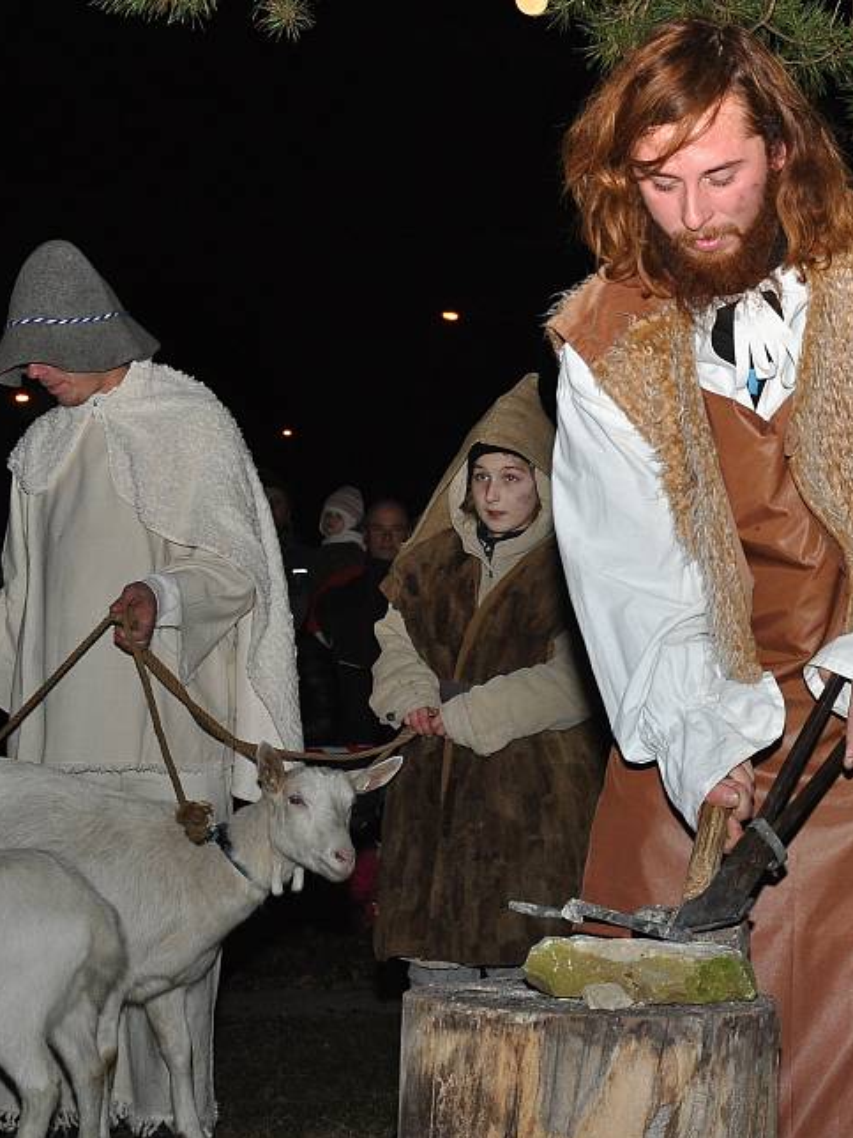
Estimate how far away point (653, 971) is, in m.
2.922
